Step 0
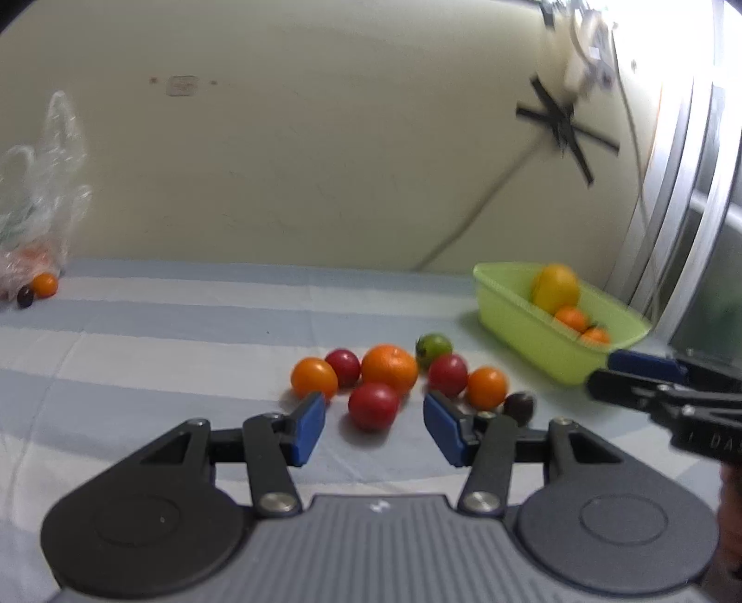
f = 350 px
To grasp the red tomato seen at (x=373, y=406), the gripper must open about 0.030 meters.
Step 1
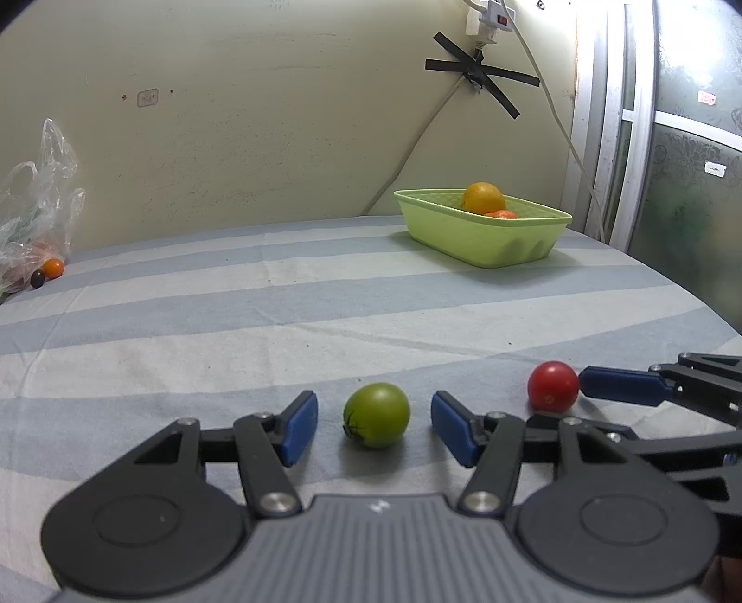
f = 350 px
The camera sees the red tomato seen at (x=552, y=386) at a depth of 0.158 meters.
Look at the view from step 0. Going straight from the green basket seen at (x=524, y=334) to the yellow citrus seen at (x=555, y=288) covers 0.107 meters.
